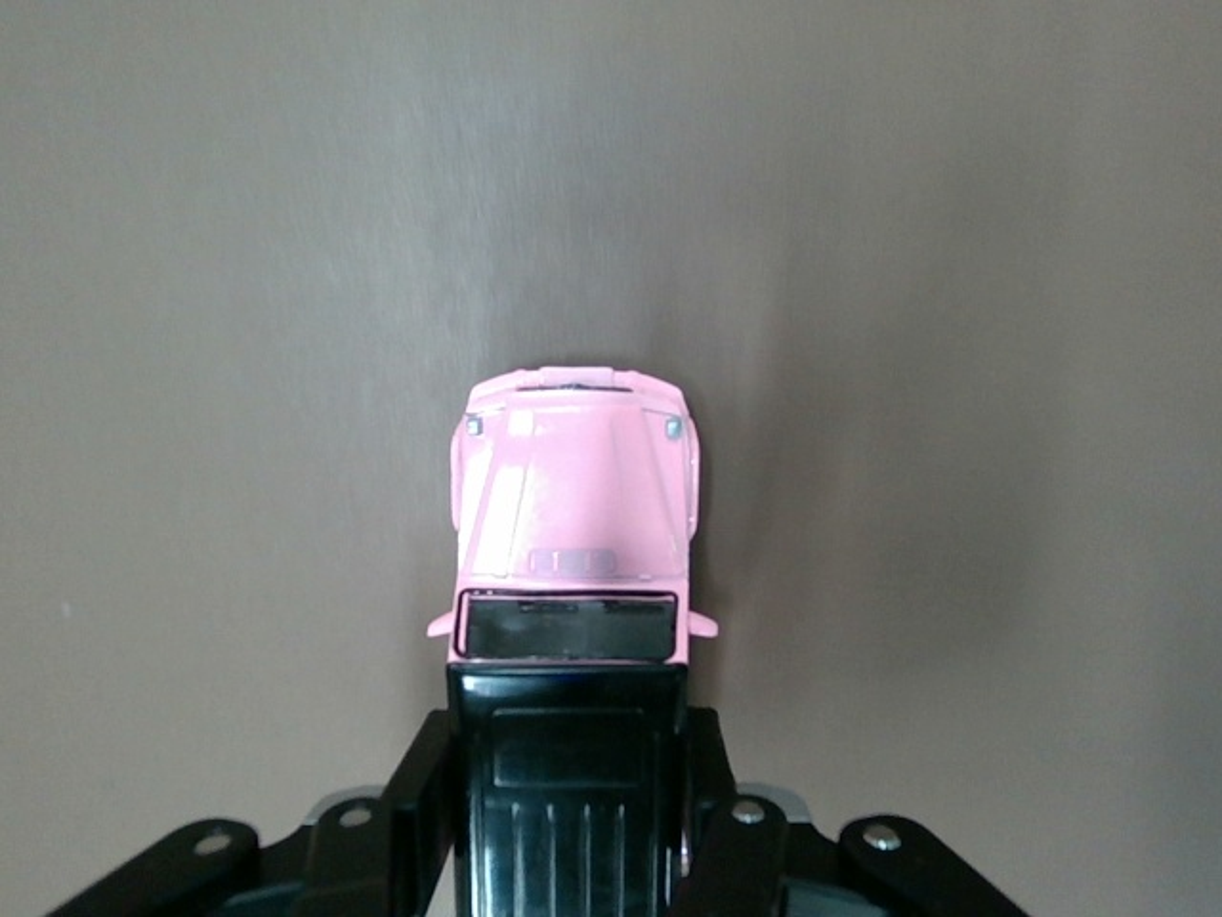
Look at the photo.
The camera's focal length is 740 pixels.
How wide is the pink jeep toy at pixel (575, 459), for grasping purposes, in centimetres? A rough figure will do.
5cm wide.

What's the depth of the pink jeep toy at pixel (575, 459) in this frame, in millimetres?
About 144mm from the camera.

